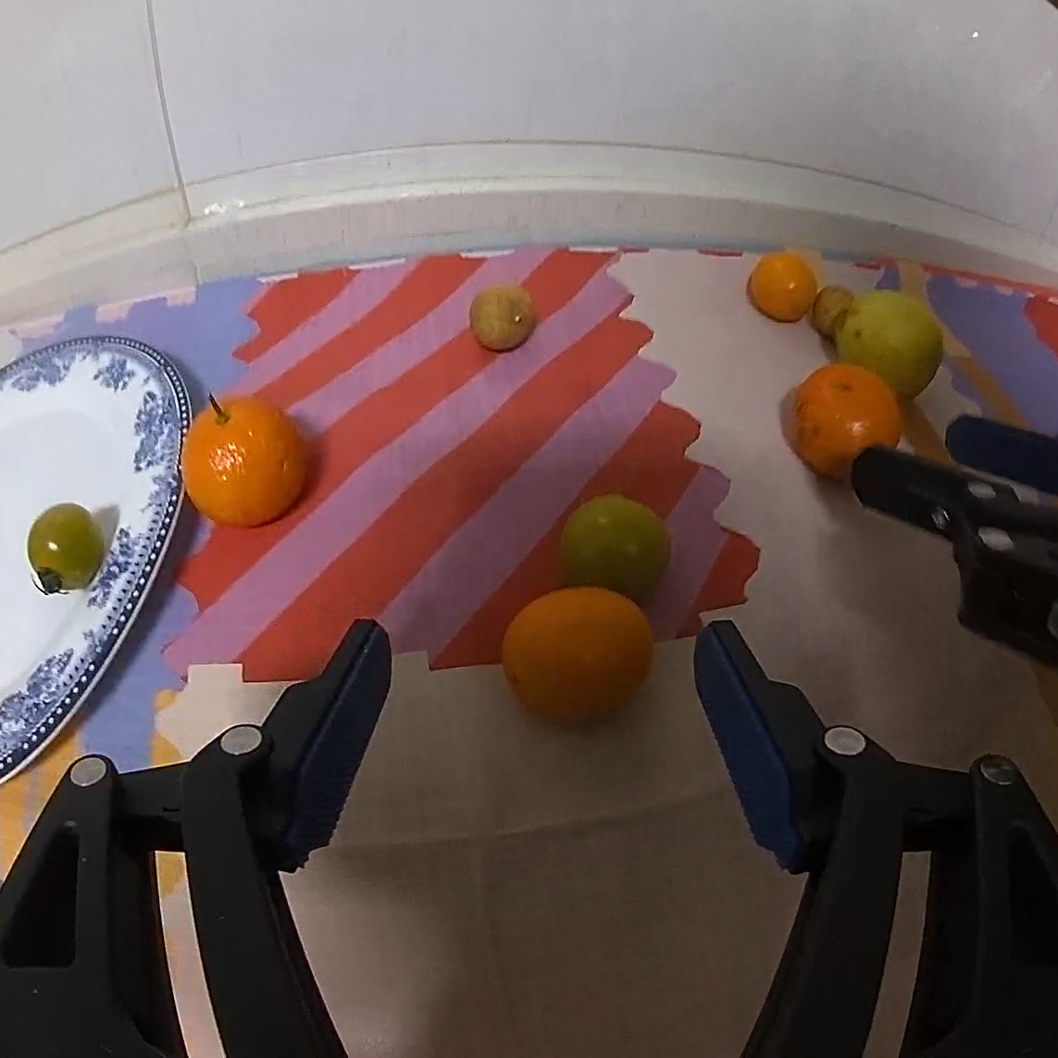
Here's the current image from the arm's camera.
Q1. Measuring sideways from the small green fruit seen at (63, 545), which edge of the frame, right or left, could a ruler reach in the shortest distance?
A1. Left

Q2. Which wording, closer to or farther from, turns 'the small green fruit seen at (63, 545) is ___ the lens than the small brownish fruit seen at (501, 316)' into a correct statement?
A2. Closer to

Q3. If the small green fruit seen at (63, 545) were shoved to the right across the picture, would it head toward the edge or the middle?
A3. The middle

